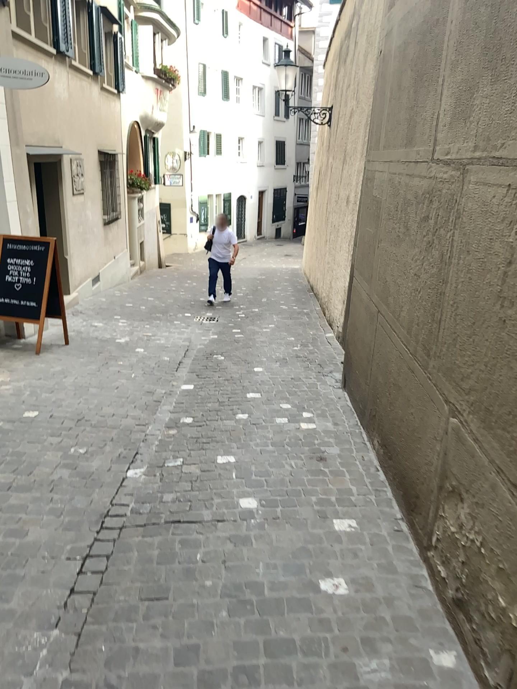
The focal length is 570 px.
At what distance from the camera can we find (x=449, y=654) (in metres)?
1.90

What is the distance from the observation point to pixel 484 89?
1.97 metres

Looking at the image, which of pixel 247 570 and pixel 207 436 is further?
pixel 207 436

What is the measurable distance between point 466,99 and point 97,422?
9.80 ft

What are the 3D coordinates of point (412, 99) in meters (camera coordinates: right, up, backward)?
(0.84, 1.29, -3.12)

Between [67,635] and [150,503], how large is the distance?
0.93 metres

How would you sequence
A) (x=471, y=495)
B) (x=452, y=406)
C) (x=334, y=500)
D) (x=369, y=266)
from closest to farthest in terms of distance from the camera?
(x=471, y=495) → (x=452, y=406) → (x=334, y=500) → (x=369, y=266)

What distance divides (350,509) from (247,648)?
1073mm

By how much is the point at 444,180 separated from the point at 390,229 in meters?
1.00

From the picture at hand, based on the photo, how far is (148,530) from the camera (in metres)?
2.63

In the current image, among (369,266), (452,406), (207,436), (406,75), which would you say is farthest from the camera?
(369,266)

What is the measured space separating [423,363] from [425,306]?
10.2 inches

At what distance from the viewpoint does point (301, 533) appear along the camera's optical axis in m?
2.63

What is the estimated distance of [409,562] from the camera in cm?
241

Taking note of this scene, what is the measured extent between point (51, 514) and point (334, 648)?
1499 mm

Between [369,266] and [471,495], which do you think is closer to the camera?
[471,495]

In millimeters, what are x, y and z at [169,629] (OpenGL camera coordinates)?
(-306, -1022, -2002)

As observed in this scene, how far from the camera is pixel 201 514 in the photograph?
109 inches

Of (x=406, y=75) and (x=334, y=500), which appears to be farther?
(x=406, y=75)

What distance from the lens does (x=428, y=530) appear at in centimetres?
236

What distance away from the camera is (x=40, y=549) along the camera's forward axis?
8.09ft

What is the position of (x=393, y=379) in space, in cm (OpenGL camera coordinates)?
(76, -24, -319)

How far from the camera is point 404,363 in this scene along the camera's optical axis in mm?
2973
